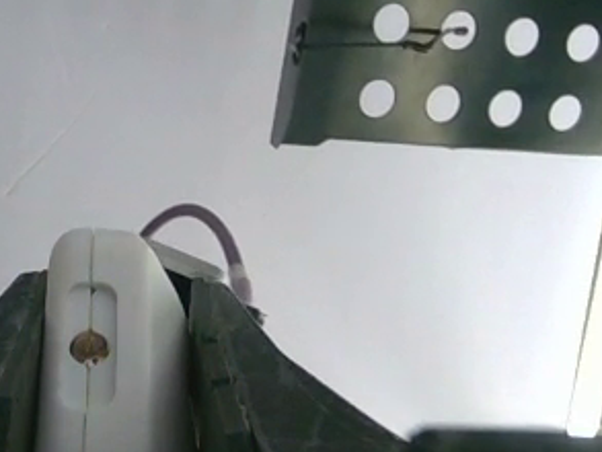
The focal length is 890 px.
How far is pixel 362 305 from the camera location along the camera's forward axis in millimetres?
919

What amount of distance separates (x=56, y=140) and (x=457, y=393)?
20.22 inches

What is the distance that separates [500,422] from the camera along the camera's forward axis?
3.409 ft

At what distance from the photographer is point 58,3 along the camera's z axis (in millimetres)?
714

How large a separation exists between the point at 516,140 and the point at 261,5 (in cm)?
30.2

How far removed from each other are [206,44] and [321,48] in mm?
305

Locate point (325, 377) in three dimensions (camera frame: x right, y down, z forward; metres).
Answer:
(0.020, 0.152, 0.928)

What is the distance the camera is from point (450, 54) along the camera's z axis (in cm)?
53.4

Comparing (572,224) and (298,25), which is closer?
(298,25)

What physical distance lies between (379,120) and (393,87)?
0.067 feet

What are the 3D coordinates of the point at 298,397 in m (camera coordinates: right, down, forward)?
(-0.001, 0.017, 0.093)

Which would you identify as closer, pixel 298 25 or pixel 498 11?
pixel 298 25

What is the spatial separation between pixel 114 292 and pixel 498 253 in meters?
0.87

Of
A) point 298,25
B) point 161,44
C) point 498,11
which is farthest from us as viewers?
point 161,44

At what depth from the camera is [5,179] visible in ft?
2.42

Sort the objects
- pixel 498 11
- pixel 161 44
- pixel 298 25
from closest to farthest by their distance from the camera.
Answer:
1. pixel 298 25
2. pixel 498 11
3. pixel 161 44

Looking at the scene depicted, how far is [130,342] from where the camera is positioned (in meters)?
0.11

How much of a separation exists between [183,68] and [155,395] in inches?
27.27

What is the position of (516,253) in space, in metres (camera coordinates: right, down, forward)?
(0.214, 0.027, 0.970)

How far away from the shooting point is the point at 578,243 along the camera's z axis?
1.00 metres

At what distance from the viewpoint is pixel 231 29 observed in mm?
782

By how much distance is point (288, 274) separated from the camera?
0.88 m
